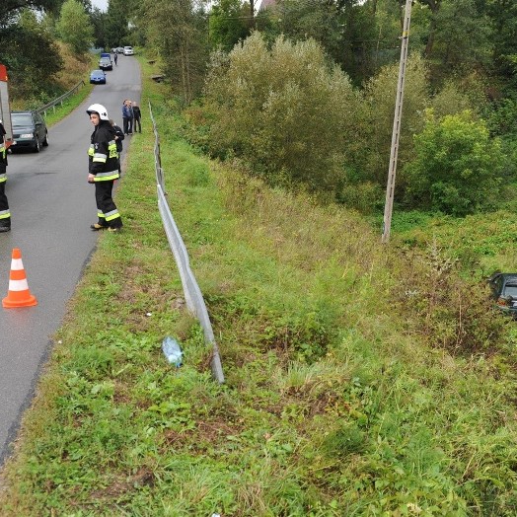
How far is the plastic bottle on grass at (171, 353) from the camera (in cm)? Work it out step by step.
Edges: (165, 337), (179, 366)
Actual size ≈ 30.6 cm
Apparent size = √((179 − 165)² + (366 − 337)²) = 32 px
Focal length ≈ 560 px
Distance from the camera = focal length × actual size ÷ apparent size = 560 × 30.6 ÷ 32 = 535.5 cm
